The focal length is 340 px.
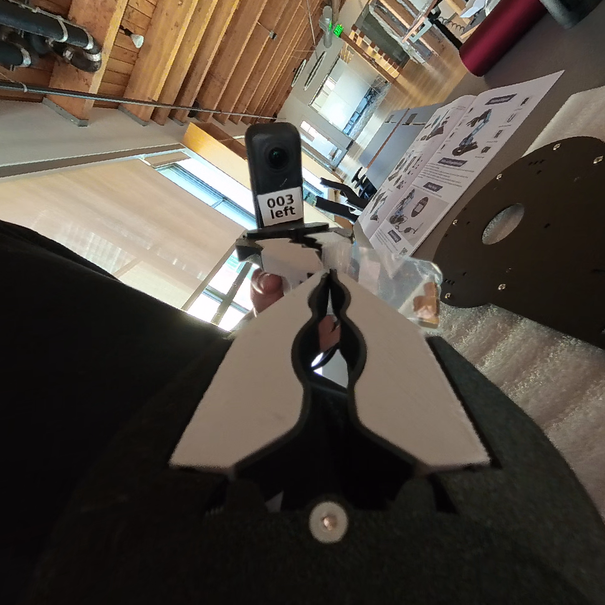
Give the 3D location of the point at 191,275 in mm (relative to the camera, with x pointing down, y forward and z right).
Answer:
(-206, 2695, -836)

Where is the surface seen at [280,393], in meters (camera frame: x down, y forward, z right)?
(0.021, 0.078, -0.004)

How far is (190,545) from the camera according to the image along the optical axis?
50 mm

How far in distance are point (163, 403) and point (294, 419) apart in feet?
0.10

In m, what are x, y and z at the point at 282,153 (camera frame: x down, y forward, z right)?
(-0.122, 0.280, -0.015)

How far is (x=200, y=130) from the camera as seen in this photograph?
4685mm

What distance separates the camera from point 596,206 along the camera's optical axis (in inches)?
7.55

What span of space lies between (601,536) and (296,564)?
0.05 m

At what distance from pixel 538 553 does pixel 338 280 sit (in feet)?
0.31

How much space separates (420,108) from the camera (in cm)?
300.0

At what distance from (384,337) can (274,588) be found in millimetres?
63

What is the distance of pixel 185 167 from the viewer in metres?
4.85

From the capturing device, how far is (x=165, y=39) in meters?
3.97

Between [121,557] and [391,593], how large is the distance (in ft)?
0.13

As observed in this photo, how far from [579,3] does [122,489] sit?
579 mm

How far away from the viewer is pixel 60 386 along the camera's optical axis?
0.22m

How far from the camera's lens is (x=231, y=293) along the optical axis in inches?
126.25

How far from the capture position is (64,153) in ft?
9.46
